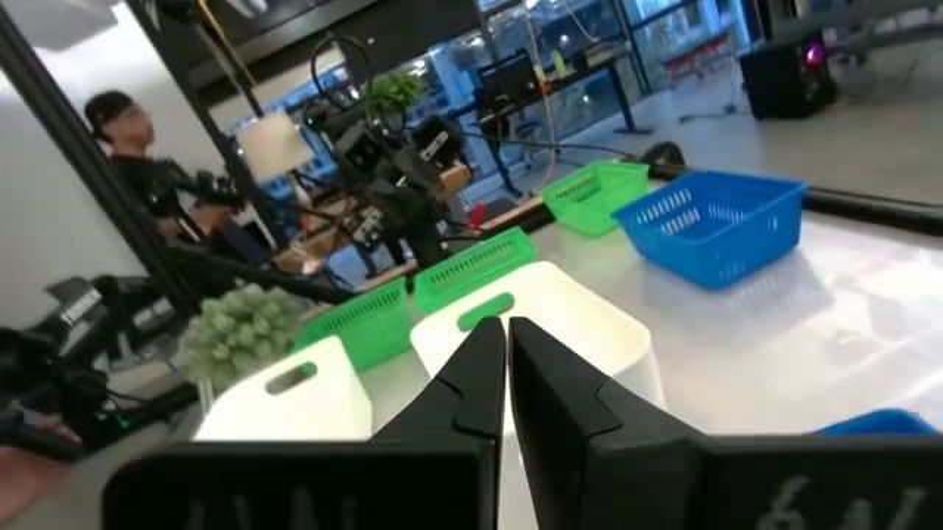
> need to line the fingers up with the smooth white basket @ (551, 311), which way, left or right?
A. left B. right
B
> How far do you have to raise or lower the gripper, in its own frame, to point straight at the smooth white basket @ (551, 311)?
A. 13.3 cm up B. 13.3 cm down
B
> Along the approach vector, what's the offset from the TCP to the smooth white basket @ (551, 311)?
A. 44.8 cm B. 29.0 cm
B
